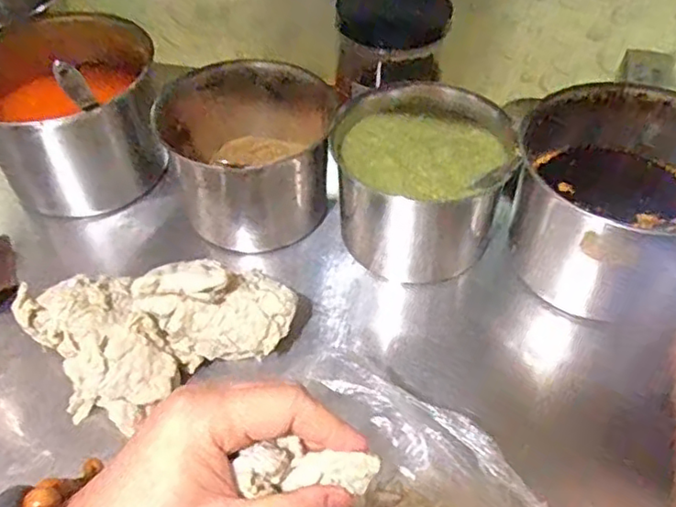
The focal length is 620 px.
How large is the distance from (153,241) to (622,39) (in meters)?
0.479

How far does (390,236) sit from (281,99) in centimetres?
15.1

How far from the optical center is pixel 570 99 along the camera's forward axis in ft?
1.563

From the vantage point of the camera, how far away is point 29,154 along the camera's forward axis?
0.485 metres

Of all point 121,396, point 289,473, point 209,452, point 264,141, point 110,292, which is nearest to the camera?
point 209,452

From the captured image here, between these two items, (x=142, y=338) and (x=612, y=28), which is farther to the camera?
(x=612, y=28)

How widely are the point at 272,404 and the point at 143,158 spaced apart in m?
0.329

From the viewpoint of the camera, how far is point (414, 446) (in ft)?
1.192

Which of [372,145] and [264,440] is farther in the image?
[372,145]

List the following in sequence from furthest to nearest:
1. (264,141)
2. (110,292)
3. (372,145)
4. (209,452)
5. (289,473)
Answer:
(264,141) > (372,145) > (110,292) > (289,473) > (209,452)

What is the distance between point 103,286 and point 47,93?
0.781ft

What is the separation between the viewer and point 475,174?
0.446 metres

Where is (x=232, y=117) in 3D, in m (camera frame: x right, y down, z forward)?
(-0.089, -0.114, 0.526)

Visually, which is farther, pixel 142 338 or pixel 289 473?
pixel 142 338

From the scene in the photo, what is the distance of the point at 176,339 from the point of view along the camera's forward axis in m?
0.406

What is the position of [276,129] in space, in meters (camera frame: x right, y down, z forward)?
(-0.053, -0.107, 0.543)

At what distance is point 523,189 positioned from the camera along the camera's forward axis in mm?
451

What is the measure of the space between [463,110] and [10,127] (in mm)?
336

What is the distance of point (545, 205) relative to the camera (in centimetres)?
43.9

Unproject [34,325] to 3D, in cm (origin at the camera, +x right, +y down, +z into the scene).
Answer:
(-19.9, 4.8, 40.3)

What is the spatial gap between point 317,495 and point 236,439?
4.8 cm

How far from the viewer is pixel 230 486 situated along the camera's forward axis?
27.4cm

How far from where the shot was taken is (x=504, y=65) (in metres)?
0.679
